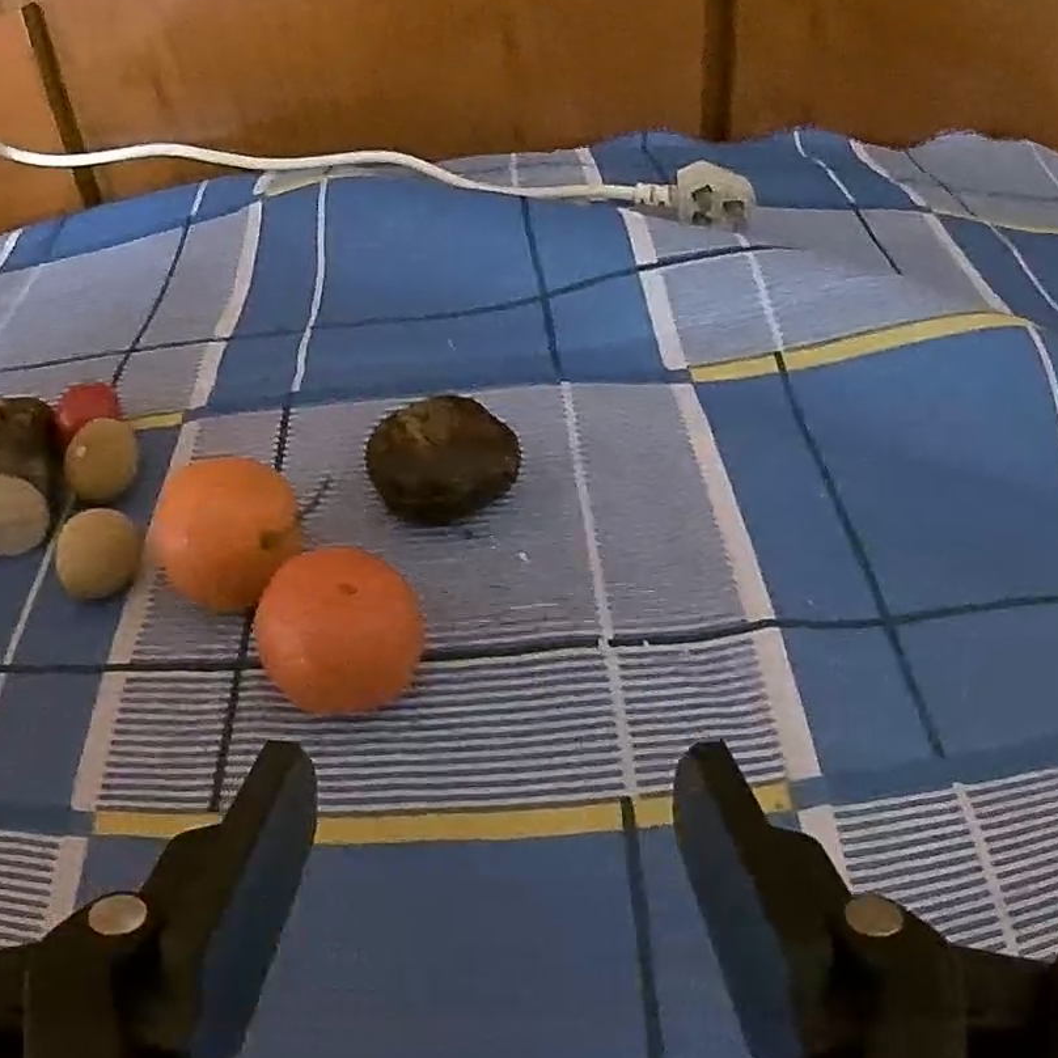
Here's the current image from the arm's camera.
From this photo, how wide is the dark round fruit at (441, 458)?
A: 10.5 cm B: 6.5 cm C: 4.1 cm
C
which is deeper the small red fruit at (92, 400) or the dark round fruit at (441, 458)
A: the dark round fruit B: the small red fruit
B
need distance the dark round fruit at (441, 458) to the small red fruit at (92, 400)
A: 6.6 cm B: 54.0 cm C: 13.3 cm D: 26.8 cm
C
